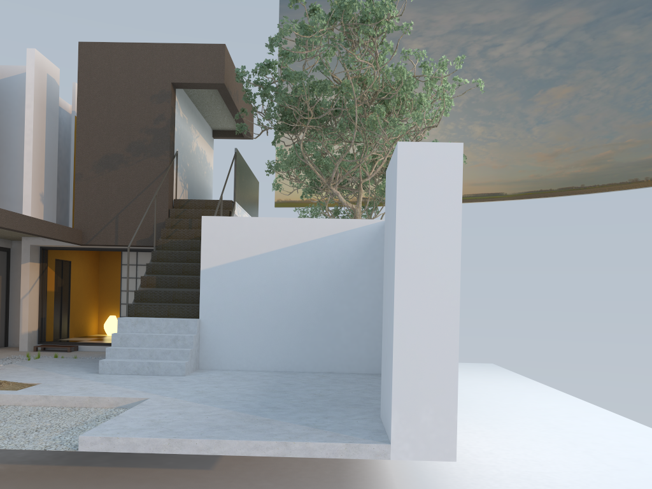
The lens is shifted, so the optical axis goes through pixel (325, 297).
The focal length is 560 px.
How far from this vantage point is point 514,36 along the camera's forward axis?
65.6ft

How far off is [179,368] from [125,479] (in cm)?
210

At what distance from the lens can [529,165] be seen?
1967cm

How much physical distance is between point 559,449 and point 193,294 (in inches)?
220

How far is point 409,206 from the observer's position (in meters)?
4.16

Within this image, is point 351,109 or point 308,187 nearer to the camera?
point 351,109

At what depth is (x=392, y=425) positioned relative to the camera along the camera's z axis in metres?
4.16

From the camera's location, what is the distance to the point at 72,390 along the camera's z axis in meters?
6.16

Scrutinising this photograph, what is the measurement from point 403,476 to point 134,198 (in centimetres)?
730

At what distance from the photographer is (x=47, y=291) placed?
11.4 metres

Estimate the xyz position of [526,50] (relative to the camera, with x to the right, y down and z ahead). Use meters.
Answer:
(7.05, -8.70, 19.79)

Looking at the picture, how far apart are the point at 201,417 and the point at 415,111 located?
23.4 ft

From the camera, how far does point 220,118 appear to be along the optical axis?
42.4 ft

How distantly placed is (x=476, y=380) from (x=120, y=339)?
8.44 m

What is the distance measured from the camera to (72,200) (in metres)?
12.4

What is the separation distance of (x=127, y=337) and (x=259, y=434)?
421 cm

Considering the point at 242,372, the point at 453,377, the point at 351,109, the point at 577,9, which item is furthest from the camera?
the point at 577,9

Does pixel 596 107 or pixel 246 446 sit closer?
pixel 246 446

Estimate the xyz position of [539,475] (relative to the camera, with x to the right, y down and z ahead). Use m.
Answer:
(2.27, 1.89, 5.98)

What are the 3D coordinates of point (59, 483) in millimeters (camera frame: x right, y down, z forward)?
(-2546, 1776, 5370)

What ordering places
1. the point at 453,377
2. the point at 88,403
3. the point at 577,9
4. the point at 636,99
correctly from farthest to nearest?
the point at 577,9
the point at 636,99
the point at 88,403
the point at 453,377

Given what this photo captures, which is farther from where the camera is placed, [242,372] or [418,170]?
[242,372]

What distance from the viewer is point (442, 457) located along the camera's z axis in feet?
13.6
